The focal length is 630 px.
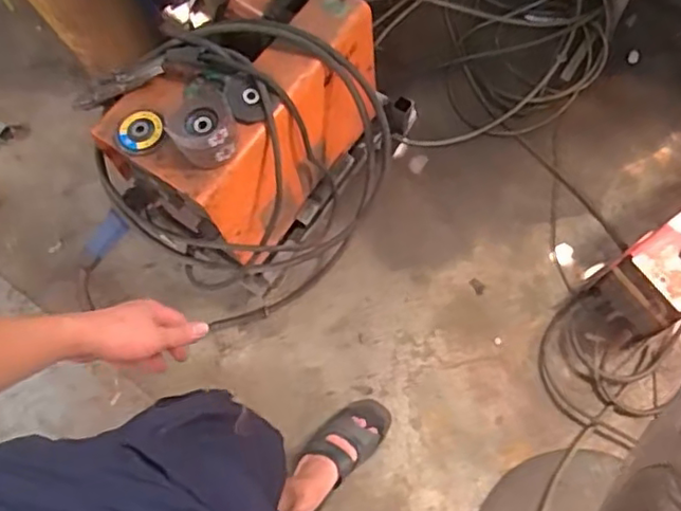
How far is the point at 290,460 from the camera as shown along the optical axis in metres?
1.367

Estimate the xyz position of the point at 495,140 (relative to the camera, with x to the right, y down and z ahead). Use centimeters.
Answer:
(39.3, -29.4, 155.7)

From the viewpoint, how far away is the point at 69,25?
1529 mm

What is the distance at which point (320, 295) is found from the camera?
4.894 feet

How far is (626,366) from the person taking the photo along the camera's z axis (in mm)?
1353

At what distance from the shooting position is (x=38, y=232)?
1.703 m

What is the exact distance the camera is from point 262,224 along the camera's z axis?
126.1cm

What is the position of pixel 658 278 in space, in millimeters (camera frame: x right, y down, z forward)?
(606, 43, 1181)

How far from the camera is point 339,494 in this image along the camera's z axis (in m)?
1.361

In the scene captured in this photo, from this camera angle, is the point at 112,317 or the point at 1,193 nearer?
the point at 112,317

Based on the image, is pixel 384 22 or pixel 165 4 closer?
pixel 384 22

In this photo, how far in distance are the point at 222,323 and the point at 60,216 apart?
0.551m

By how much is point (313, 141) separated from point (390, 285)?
1.320ft

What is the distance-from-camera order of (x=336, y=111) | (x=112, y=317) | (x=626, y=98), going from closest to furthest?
(x=112, y=317), (x=336, y=111), (x=626, y=98)

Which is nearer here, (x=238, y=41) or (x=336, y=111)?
(x=238, y=41)

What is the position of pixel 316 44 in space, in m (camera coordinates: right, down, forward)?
(-0.043, -0.386, 1.122)

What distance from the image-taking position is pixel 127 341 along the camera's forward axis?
0.686m

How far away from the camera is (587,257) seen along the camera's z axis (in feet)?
4.725

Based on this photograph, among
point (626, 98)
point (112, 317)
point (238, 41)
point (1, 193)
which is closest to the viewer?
point (112, 317)

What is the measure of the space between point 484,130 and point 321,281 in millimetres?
558

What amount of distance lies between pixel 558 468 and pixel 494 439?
5.37 inches

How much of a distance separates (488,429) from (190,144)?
84.4cm

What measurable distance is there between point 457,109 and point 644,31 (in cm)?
57.2
